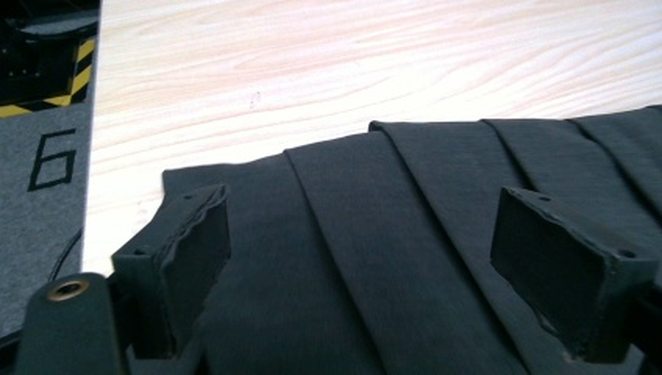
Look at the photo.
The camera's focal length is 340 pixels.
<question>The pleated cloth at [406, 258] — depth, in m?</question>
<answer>I'd estimate 0.178m.</answer>
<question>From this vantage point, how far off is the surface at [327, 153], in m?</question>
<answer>Close to 0.214m.</answer>
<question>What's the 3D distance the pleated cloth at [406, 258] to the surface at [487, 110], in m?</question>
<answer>Close to 0.130m.</answer>
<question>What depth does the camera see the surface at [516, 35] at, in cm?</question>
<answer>About 28.2cm.</answer>
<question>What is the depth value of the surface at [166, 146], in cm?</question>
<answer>Roughly 21.8cm from the viewpoint.</answer>
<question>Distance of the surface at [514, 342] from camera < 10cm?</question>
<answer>no</answer>
